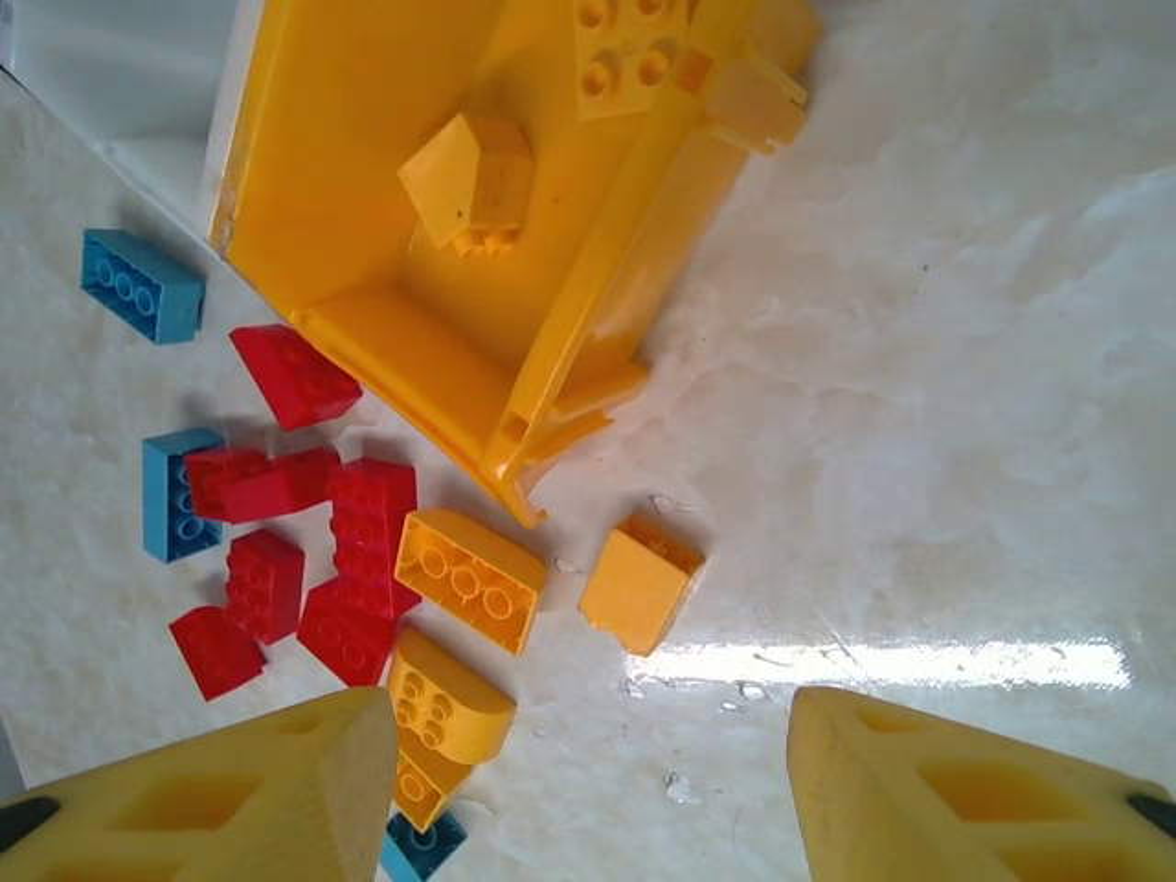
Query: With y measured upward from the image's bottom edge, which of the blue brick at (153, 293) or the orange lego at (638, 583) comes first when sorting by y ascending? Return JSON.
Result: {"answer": "the orange lego"}
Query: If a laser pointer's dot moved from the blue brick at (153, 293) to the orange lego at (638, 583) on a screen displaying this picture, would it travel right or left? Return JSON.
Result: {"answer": "right"}
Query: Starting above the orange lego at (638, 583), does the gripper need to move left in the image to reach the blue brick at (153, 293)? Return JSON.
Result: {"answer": "yes"}
